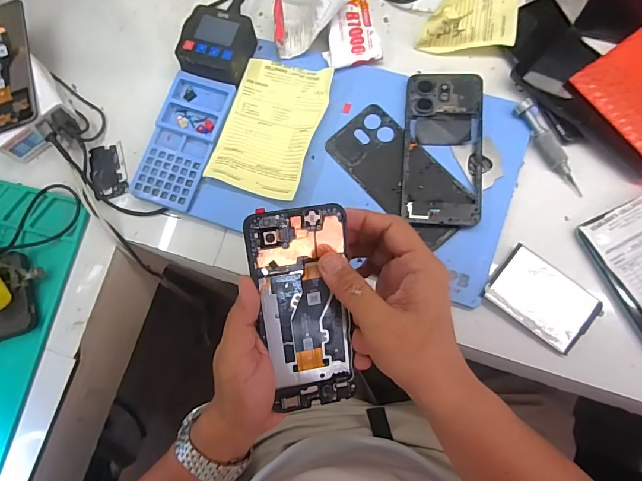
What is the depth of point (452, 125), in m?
0.400
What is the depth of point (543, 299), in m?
0.372
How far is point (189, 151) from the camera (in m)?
0.428
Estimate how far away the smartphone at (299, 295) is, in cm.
30.5
